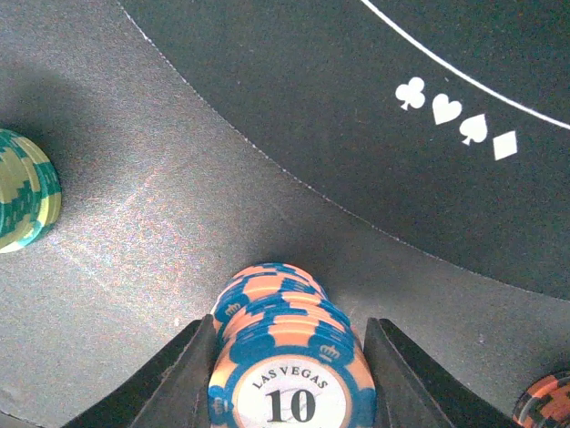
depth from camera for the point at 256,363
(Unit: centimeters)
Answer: 7.7
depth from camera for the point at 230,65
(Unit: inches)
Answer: 4.1
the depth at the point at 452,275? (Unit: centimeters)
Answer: 11.8
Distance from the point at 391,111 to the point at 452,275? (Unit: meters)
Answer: 0.058
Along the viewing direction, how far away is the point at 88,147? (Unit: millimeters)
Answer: 112
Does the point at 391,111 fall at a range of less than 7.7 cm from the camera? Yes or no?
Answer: no
